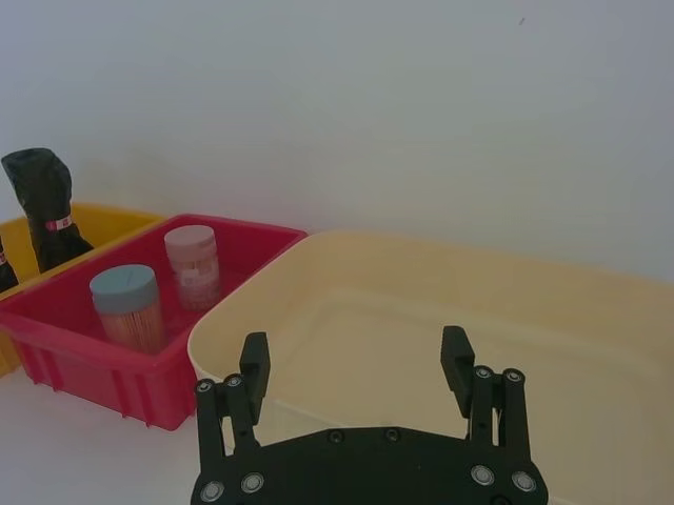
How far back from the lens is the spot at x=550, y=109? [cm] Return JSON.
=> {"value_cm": 36.6}
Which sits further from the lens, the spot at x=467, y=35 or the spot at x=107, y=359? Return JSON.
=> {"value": "spot at x=467, y=35"}
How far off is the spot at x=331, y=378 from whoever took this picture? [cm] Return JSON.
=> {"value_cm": 36.1}
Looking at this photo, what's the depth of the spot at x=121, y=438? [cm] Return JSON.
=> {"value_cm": 30.1}
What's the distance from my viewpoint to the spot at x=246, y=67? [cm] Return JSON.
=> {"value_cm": 43.2}
